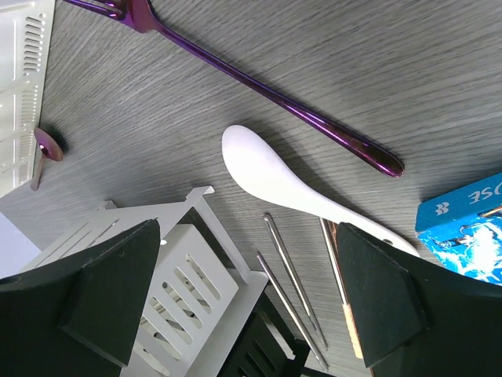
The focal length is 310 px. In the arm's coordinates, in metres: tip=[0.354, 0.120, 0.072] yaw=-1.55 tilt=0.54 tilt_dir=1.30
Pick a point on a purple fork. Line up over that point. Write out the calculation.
Purple fork: at (135, 13)
Going straight down, the gripper lands at: (282, 179)
Offset right in the image ≈ -0.099 m
Offset up in the image ≈ 0.073 m
Image right, in the arm's axes = (cos(yaw), sin(yaw)) = (cos(-1.55), sin(-1.55)) = (0.021, -1.000)
Image up, in the arm's axes = (-sin(yaw), cos(yaw)) = (1.000, 0.021)
Move = offset right × image right + offset up × image up = -0.099 × (0.021, -1.000) + 0.073 × (1.000, 0.021) = (0.071, 0.101) m
Goal = tip + move = (0.354, 0.120) + (0.071, 0.101) = (0.425, 0.221) m
Distance to move = √(0.071² + 0.101²) = 0.123 m
Lined up to begin with (within 0.02 m)? 0.123 ≥ 0.02, so no
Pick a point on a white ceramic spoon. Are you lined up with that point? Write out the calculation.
White ceramic spoon: at (259, 170)
Going straight down, the gripper lands at: (282, 179)
Offset right in the image ≈ -0.014 m
Offset up in the image ≈ 0.001 m
Image right, in the arm's axes = (cos(yaw), sin(yaw)) = (cos(-1.55), sin(-1.55)) = (0.021, -1.000)
Image up, in the arm's axes = (-sin(yaw), cos(yaw)) = (1.000, 0.021)
Move = offset right × image right + offset up × image up = -0.014 × (0.021, -1.000) + 0.001 × (1.000, 0.021) = (0.001, 0.014) m
Goal = tip + move = (0.354, 0.120) + (0.001, 0.014) = (0.355, 0.134) m
Distance to move = √(0.001² + 0.014²) = 0.014 m
Lined up (within 0.02 m)? 0.014 < 0.02, so yes
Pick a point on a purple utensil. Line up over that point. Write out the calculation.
Purple utensil: at (51, 151)
Going straight down, the gripper lands at: (282, 179)
Offset right in the image ≈ -0.258 m
Offset up in the image ≈ -0.068 m (measured in the arm's xy plane; from this camera angle, the point appears above the landing spot)
Image right, in the arm's axes = (cos(yaw), sin(yaw)) = (cos(-1.55), sin(-1.55)) = (0.021, -1.000)
Image up, in the arm's axes = (-sin(yaw), cos(yaw)) = (1.000, 0.021)
Move = offset right × image right + offset up × image up = -0.258 × (0.021, -1.000) + (-0.068) × (1.000, 0.021) = (-0.073, 0.257) m
Goal = tip + move = (0.354, 0.120) + (-0.073, 0.257) = (0.281, 0.377) m
Distance to move = √((-0.073)² + 0.257²) = 0.267 m
Lined up to begin with (within 0.02 m)? 0.267 ≥ 0.02, so no
